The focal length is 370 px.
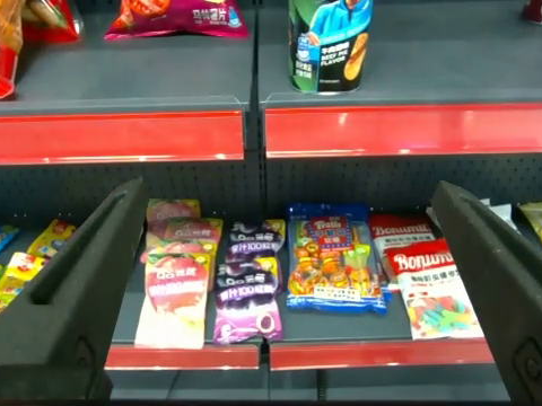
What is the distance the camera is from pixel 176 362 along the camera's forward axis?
577 mm

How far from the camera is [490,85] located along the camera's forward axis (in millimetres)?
312

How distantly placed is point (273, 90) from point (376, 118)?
0.09 m

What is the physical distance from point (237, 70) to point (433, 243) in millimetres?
497

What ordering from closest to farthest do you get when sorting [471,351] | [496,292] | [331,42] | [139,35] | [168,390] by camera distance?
[496,292] < [331,42] < [139,35] < [471,351] < [168,390]

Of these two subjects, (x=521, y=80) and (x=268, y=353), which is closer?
(x=521, y=80)

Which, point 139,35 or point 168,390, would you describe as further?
point 168,390

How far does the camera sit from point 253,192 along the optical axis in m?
0.75

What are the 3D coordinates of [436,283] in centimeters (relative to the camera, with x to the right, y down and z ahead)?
(27.9, 13.6, 61.4)

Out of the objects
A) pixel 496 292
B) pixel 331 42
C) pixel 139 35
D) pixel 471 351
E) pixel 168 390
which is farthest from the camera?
pixel 168 390

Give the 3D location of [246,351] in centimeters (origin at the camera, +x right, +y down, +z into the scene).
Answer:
(-3.6, 23.4, 57.0)

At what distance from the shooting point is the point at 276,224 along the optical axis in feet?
2.40

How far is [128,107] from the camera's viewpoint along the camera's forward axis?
0.29 metres

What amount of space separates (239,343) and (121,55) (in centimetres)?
43.1

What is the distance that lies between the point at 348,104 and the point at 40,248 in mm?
677

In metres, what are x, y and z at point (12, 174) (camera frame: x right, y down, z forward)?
(-0.496, -0.055, 0.701)

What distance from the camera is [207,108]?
0.29 meters

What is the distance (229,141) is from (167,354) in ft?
1.36

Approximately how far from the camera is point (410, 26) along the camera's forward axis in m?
0.43

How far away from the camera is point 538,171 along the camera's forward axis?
2.437 ft

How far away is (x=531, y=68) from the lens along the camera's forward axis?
33.9 centimetres

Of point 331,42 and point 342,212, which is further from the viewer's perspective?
point 342,212

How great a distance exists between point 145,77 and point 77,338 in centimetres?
31.8
